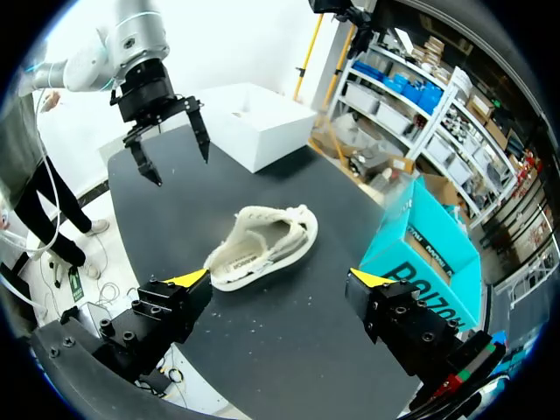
Q: Is pixel <390, 165> nearer the camera than pixel <308, 158> is?
A: no
Q: Tell me how far into the scene pixel <308, 233> sits, measured from the camera. Give it in millimetres. Leave out the unit.
A: 372
Q: How much farther off is pixel <249, 92> than pixel <220, 136>, in millimetres? Leave out the unit.
A: 182
Q: From the camera, how far is pixel <135, 188>, in millimetres? Leave out the unit.
A: 396
Q: i need the depth for pixel <374, 152>
Give it in millimetres. Leave out the unit.
A: 1696
Q: Tell me how far it is between pixel <220, 136> and pixel <308, 233>. Give it in millimetres. Leave out the unit.
A: 403
